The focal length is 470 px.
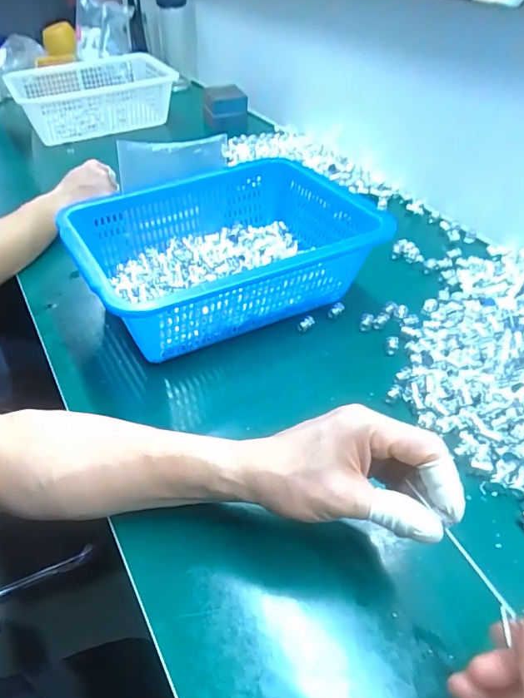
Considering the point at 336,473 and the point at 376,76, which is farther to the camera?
the point at 376,76

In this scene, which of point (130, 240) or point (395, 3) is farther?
point (395, 3)

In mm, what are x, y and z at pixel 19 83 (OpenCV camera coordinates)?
(-504, -533, 1014)

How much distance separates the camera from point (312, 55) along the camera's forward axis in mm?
1217

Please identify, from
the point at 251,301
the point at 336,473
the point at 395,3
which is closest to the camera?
the point at 336,473

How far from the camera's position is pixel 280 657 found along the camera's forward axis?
0.898ft

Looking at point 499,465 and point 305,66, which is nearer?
point 499,465

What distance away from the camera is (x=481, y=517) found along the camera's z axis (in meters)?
0.364

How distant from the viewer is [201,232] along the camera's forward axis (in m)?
0.620

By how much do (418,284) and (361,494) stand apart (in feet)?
1.238

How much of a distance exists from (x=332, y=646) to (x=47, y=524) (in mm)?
944

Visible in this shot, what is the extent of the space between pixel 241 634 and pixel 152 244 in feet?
1.502

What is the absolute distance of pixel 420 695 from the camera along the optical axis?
26.4 centimetres

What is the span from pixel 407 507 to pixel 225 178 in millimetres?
467

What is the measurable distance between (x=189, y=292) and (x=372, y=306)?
0.236 m

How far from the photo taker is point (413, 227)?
72.2 cm

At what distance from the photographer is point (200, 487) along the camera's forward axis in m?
0.301

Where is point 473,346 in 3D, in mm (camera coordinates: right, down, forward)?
(200, 4, 486)

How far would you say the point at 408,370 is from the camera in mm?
473

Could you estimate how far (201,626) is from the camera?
11.04 inches

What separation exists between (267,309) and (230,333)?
4.6cm

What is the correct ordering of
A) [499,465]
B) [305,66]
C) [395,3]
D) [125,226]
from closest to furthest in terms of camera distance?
1. [499,465]
2. [125,226]
3. [395,3]
4. [305,66]

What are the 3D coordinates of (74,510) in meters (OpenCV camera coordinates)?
(-0.139, 0.120, 0.317)
